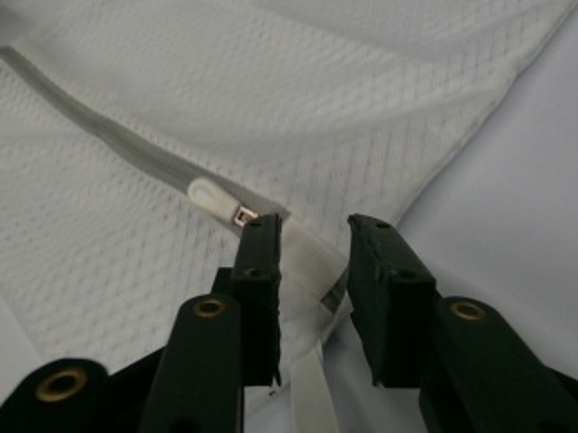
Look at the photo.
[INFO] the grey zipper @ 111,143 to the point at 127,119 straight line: 1.7 centimeters
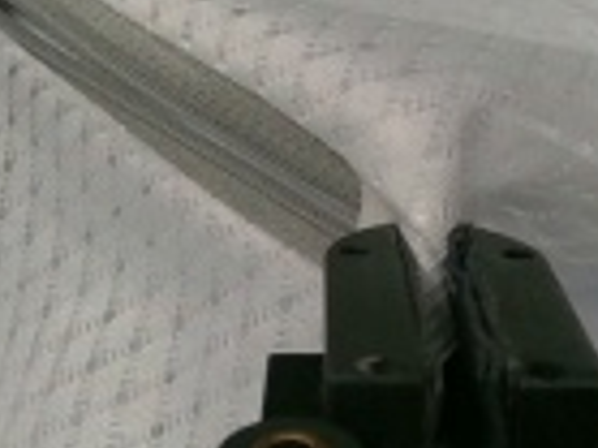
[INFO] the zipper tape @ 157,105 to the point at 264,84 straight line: 2.5 centimeters
